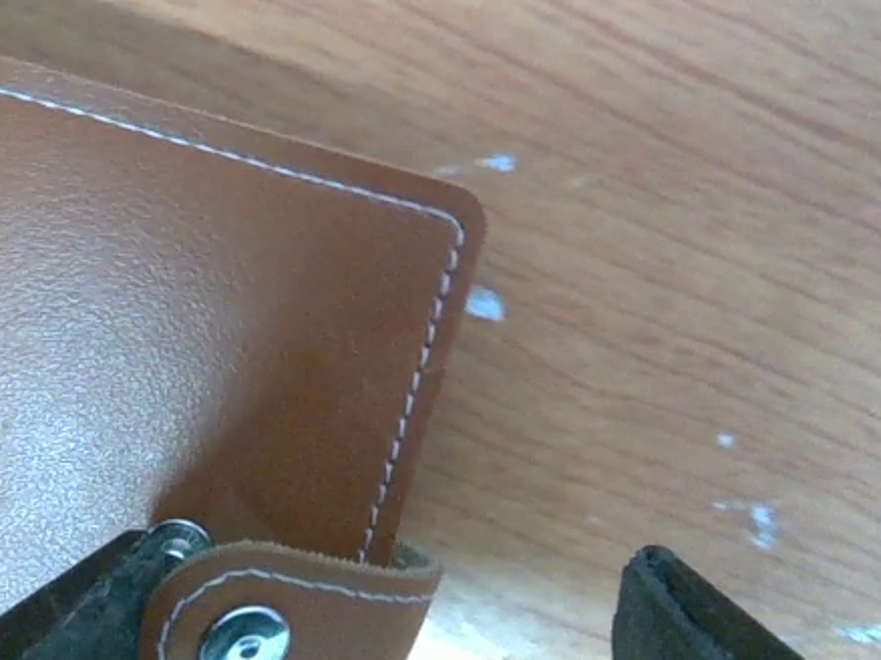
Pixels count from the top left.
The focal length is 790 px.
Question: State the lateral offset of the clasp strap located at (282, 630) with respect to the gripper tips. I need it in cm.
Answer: Left by 1.2 cm.

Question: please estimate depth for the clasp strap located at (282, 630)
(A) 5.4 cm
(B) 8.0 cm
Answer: B

